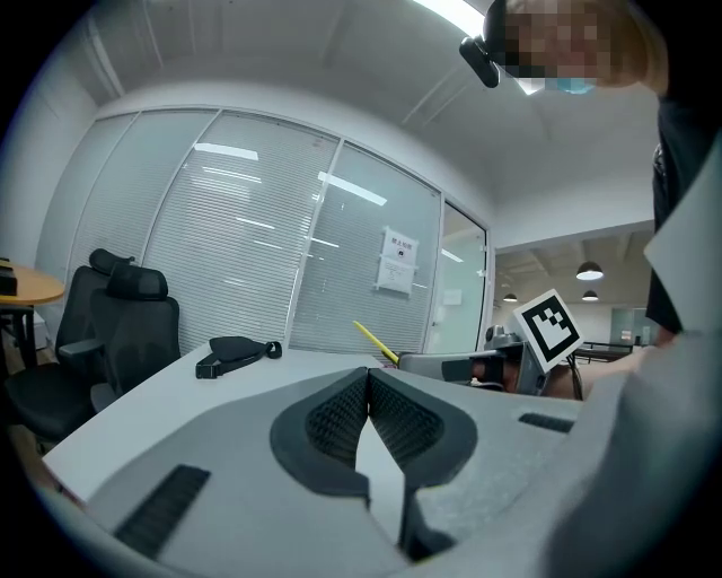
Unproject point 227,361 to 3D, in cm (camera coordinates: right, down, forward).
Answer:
(-52.1, 28.9, 52.2)

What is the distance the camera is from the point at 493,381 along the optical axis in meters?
0.125

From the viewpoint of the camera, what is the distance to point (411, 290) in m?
1.320

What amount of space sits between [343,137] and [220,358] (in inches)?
65.00

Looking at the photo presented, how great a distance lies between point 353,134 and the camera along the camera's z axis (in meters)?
1.173

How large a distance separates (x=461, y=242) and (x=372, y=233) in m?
1.109

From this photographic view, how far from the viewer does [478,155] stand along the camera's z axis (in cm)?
176.8

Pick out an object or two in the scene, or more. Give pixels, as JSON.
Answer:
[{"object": "knife", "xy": [375, 342]}]

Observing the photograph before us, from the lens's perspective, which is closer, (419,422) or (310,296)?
(419,422)

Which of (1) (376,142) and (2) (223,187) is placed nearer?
(2) (223,187)

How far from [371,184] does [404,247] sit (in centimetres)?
56.7

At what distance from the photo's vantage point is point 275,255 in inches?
37.44

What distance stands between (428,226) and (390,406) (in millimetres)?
1575

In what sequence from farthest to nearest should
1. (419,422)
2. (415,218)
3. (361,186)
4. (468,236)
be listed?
(468,236) > (415,218) > (361,186) > (419,422)

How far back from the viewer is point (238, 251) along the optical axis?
863 millimetres

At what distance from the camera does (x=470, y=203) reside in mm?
1692

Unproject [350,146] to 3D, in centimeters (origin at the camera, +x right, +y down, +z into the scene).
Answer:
(-10.3, -115.4, 116.1)

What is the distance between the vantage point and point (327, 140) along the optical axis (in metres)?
1.093
